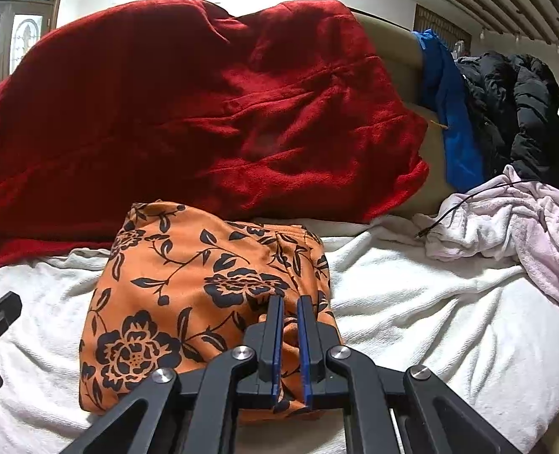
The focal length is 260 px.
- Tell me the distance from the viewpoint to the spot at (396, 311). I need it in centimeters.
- 26.6 centimeters
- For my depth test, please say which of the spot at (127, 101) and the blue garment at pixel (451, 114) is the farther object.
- the blue garment at pixel (451, 114)
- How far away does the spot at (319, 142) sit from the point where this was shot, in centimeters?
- 41.1 centimeters
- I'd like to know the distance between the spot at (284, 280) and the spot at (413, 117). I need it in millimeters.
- 420 millimeters
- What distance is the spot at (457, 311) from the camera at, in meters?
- 0.275 meters
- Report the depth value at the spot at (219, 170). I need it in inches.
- 15.7 inches
